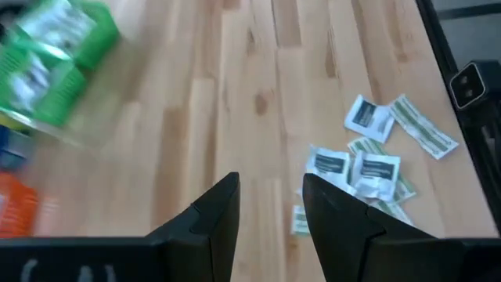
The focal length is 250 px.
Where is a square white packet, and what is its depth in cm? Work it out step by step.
Pixel: (369, 120)
Opposite edges: (350, 110), (391, 127)
Apparent size = √((391 - 350)² + (127 - 110)²) = 44 px
Actual size ≈ 5.7 cm
Depth = focal length × actual size / apparent size = 250 × 5.7 / 44 = 32.4 cm
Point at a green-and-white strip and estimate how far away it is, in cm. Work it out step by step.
Pixel: (435, 142)
Opposite edges: (392, 102), (448, 152)
Apparent size = √((448 - 392)² + (152 - 102)²) = 75 px
Actual size ≈ 8.9 cm
Depth = focal length × actual size / apparent size = 250 × 8.9 / 75 = 29.7 cm
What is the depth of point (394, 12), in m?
0.40
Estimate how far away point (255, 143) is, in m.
0.35
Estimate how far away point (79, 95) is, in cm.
42.6
